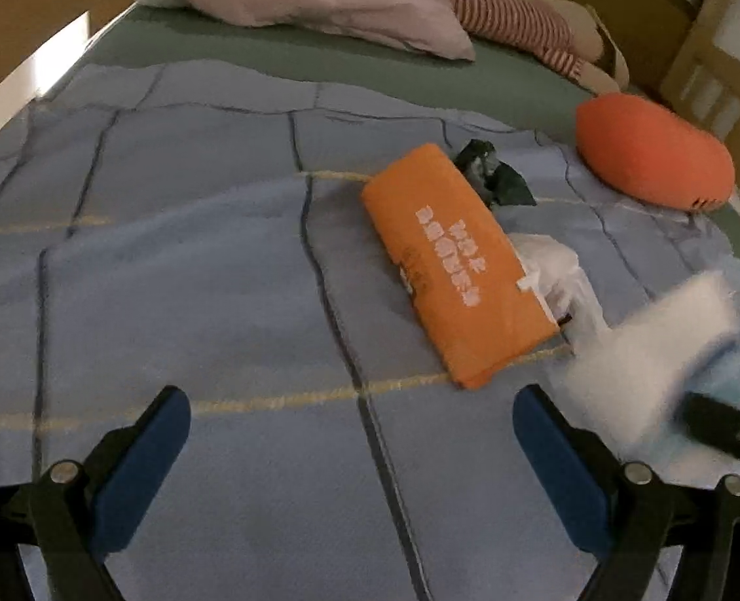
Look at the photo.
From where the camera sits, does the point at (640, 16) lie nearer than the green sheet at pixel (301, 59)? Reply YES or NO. NO
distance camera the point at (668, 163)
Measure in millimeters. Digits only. 391
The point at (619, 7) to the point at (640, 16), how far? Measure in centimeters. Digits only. 12.6
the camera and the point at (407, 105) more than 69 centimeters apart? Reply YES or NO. NO
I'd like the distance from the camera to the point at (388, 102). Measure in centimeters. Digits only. 38.2
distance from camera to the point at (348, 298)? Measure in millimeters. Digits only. 227
